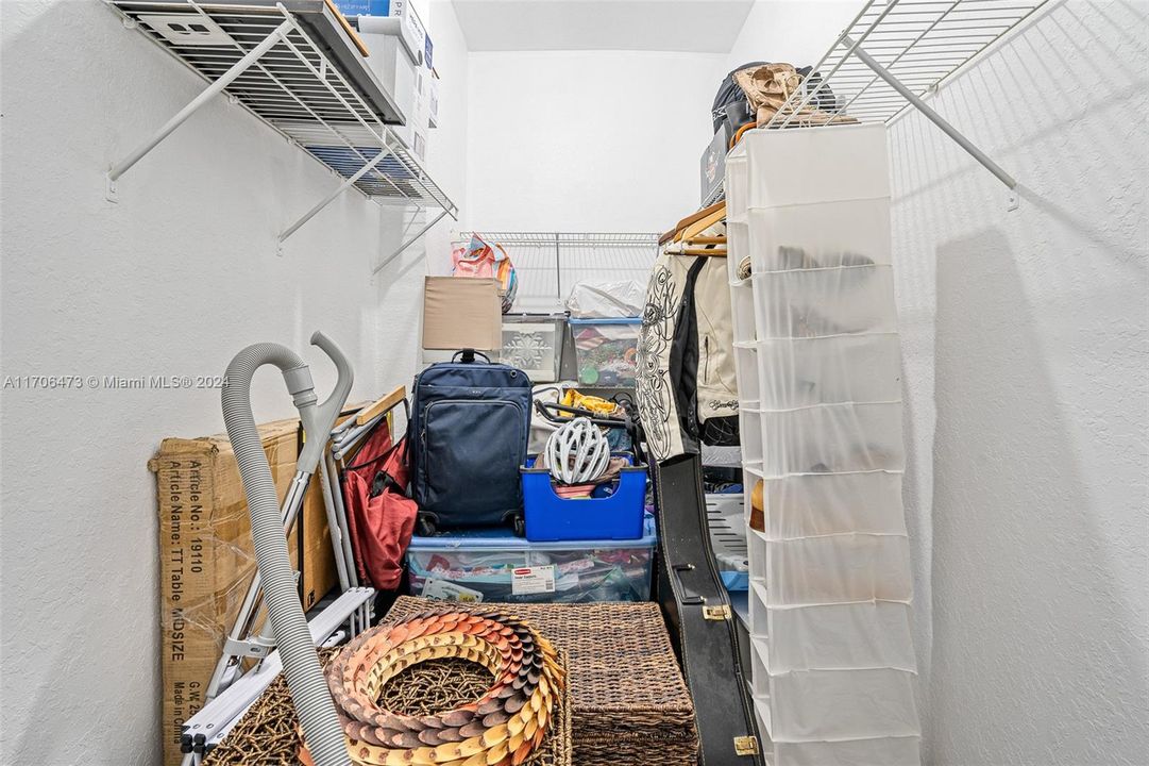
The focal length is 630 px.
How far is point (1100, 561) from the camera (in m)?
0.980
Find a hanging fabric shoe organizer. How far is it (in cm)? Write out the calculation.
Location: (823, 443)
Endpoints: (805, 130), (841, 761)
Span in the image = √((841 - 805)² + (761 - 130)²) = 632 px
Physical span ≈ 124.0 cm
Depth = focal length · physical span / span in the image = 630 · 124.0 / 632 = 123.6 cm
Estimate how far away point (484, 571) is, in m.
1.691
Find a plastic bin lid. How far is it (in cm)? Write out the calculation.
Location: (520, 543)
Endpoints: (409, 545), (657, 538)
Span in the image = √((657 - 409)² + (545 - 538)²) = 248 px
Physical span ≈ 66.7 cm
Depth = focal length · physical span / span in the image = 630 · 66.7 / 248 = 169.4 cm
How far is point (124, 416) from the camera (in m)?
1.098
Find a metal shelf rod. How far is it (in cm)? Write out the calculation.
Location: (200, 101)
Endpoints: (108, 178), (289, 23)
Span in the image = √((289 - 108)² + (178 - 23)²) = 238 px
Physical span ≈ 40.1 cm
Depth = focal length · physical span / span in the image = 630 · 40.1 / 238 = 106.1 cm
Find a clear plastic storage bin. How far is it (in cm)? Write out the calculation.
Location: (528, 567)
Endpoints: (409, 567), (651, 569)
Span in the image = √((651 - 409)² + (569 - 567)²) = 242 px
Physical span ≈ 65.3 cm
Depth = focal length · physical span / span in the image = 630 · 65.3 / 242 = 170.0 cm
